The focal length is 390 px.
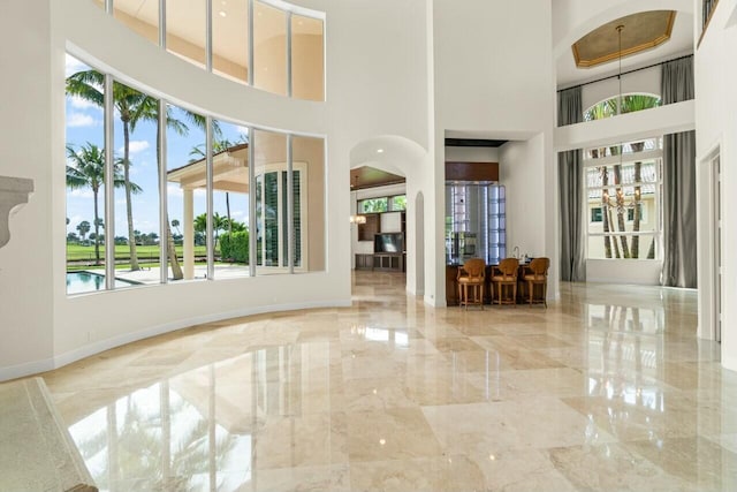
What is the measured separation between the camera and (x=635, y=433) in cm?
271

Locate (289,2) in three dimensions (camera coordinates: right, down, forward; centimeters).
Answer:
(-156, -480, 770)

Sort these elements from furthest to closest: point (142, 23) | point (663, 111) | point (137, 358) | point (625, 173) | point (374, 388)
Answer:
1. point (625, 173)
2. point (663, 111)
3. point (142, 23)
4. point (137, 358)
5. point (374, 388)

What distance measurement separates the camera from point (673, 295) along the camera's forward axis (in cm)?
942

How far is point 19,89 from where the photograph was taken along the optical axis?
12.7 feet

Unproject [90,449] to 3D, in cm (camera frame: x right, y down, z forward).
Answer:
(-182, 133, 255)

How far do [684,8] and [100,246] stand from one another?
10.8m

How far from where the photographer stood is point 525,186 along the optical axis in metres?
8.91

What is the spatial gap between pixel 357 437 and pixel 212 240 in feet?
17.0

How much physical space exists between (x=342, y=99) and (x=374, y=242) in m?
10.5

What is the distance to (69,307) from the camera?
4348 mm

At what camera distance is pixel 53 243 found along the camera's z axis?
4.12 meters

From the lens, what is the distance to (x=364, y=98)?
811cm

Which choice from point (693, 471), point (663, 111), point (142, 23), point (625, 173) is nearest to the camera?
point (693, 471)

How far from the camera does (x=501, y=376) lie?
3920 mm

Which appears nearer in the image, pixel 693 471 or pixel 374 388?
pixel 693 471

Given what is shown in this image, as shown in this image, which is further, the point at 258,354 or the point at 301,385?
the point at 258,354

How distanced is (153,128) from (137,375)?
3.69 metres

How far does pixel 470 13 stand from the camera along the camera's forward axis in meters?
8.00

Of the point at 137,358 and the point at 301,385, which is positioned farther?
the point at 137,358

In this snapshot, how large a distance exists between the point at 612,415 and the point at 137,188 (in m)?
6.14

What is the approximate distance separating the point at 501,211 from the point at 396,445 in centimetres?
803

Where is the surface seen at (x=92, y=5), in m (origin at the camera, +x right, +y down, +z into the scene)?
(-3.21, -2.80, 4.54)
